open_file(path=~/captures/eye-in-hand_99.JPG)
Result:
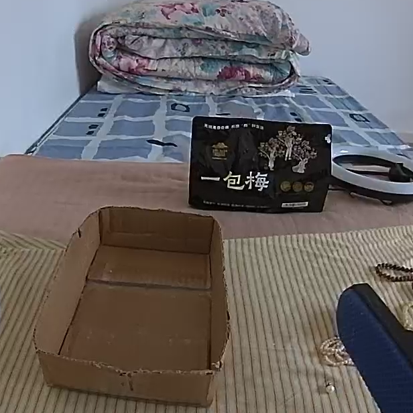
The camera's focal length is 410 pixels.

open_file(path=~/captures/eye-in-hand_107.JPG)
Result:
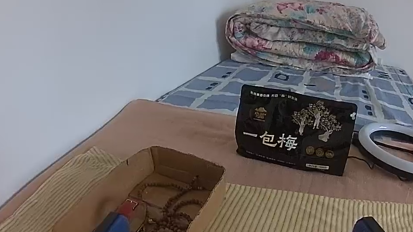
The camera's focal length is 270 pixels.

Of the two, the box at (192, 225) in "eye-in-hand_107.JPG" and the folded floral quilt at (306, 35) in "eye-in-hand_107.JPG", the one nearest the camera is the box.
